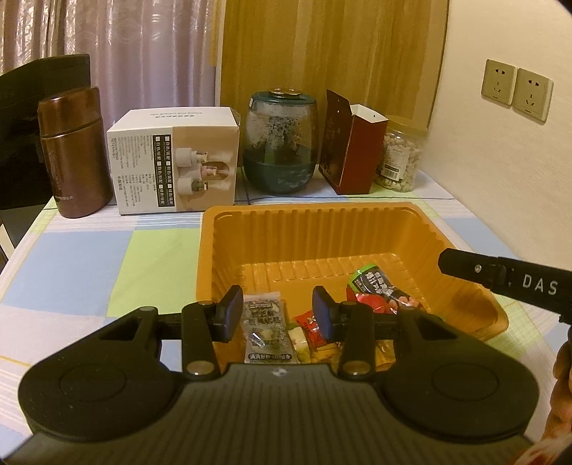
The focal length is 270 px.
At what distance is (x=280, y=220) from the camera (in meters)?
0.300

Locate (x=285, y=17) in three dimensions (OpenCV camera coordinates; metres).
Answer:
(0.010, -0.378, 0.377)

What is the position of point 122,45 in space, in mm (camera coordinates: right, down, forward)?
(-744, -859, 889)

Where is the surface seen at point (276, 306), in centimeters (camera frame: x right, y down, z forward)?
(-0.3, 7.3, 23.8)

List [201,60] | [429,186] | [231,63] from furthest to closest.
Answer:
1. [201,60]
2. [429,186]
3. [231,63]

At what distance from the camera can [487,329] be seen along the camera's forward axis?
0.168 m

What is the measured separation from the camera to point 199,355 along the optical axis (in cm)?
6.5

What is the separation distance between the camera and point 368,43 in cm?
43.0

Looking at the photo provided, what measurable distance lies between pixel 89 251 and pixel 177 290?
0.489 feet

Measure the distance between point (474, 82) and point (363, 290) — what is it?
20.83 inches

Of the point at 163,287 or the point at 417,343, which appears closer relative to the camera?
the point at 417,343

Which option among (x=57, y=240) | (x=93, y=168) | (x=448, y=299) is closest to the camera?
(x=448, y=299)

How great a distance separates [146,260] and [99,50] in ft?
4.201

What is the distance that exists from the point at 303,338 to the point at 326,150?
38.6 centimetres

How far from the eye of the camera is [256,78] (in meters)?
0.437

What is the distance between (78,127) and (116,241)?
0.178 metres

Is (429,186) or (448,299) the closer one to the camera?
(448,299)

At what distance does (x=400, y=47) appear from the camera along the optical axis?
17.41 inches

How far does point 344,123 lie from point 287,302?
0.305 metres

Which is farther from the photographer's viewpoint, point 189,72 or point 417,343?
point 189,72

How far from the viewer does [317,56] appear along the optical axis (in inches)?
17.10

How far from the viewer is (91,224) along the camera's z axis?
333 mm

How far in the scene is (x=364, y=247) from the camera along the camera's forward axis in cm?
33.4
